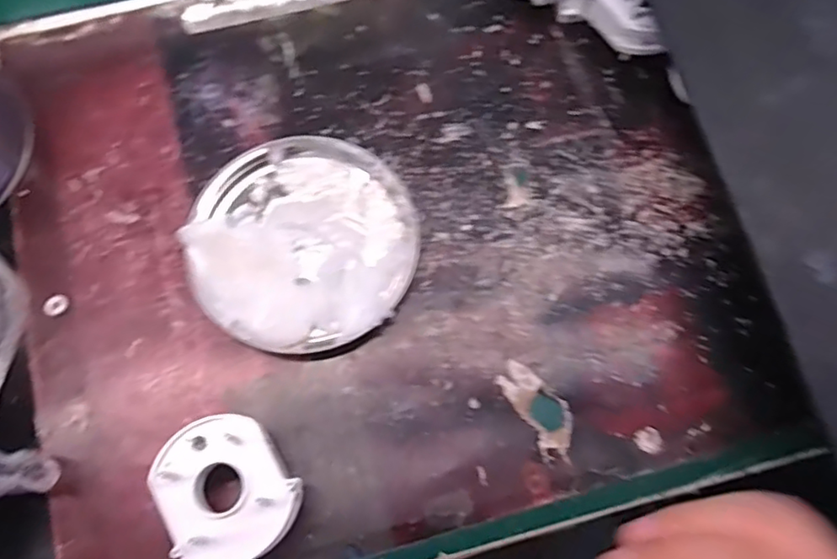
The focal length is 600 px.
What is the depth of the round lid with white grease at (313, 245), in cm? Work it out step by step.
Endpoints: (179, 242), (421, 242)
Actual span ≈ 13.9 cm
Span in pixels = 421 - 179 = 242 px
Depth = focal length × actual span / span in pixels = 600 × 13.9 / 242 = 34.5 cm
